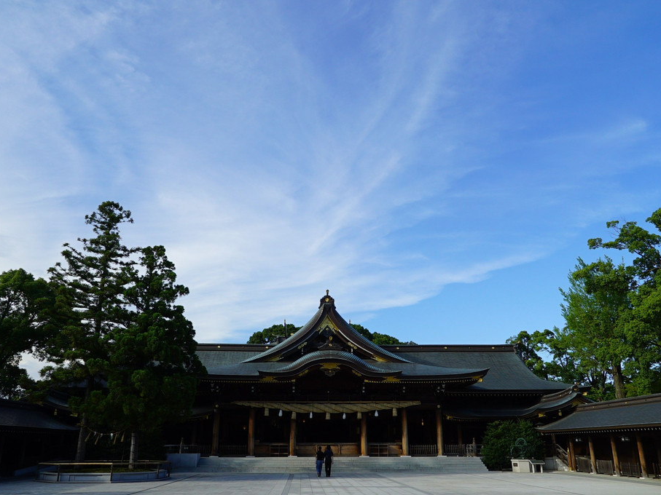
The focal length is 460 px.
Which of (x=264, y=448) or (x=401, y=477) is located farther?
(x=264, y=448)

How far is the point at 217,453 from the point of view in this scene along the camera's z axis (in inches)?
1070

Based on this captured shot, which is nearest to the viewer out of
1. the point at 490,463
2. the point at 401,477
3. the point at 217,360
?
the point at 401,477

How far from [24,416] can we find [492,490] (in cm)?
2253

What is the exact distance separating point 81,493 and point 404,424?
18.6 meters

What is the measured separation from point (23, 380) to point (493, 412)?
27.0 meters

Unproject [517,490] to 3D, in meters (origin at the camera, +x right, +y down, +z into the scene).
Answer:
(6.33, 8.26, 15.64)

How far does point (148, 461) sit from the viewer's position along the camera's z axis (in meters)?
22.0

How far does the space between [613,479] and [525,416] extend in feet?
25.9

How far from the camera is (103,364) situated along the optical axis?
20456mm

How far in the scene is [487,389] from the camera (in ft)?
101

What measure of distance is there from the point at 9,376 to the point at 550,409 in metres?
34.1

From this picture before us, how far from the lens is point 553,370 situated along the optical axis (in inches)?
1903

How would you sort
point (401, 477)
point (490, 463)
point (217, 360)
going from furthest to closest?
point (217, 360) → point (490, 463) → point (401, 477)

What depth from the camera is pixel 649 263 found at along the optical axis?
114ft

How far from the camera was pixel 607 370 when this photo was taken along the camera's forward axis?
4193 centimetres

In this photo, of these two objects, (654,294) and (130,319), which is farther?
(654,294)

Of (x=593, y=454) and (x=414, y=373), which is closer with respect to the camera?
(x=593, y=454)

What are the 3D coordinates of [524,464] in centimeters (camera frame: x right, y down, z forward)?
(1027, 1154, 2442)

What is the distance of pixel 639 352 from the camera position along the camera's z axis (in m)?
32.6

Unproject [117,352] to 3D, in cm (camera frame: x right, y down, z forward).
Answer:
(-946, 469, 2034)

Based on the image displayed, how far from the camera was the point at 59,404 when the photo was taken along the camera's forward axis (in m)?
25.4

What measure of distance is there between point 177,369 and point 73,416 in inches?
392
